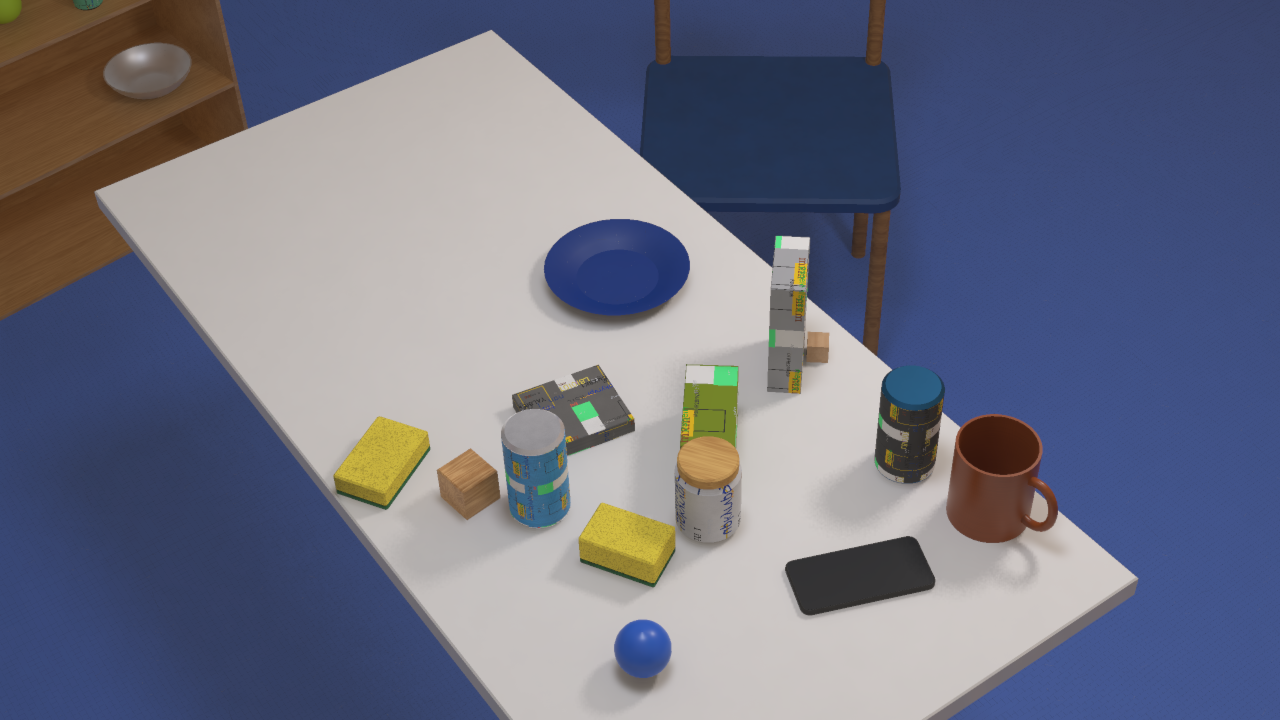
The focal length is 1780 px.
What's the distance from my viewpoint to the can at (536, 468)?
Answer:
The can at (536, 468) sits about 1.82 m away.
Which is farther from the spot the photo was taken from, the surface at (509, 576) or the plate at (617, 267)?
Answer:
The plate at (617, 267), by depth.
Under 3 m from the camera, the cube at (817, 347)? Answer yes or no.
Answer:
Yes
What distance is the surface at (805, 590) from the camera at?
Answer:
Somewhere near 1.81 m.
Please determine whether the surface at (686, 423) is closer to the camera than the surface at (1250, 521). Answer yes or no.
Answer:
Yes
